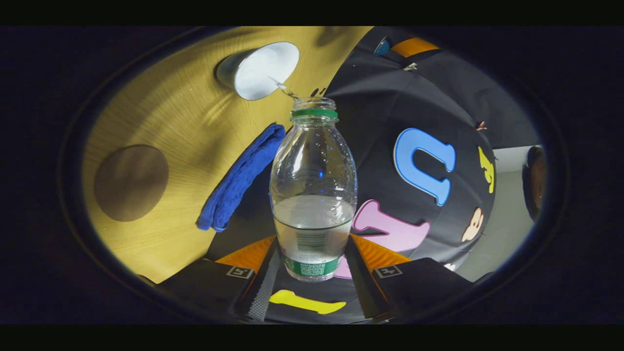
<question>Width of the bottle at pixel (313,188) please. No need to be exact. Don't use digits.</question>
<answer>Fifty-nine millimetres.</answer>
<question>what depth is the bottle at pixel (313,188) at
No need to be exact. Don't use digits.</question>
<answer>Ninety-eight millimetres.</answer>
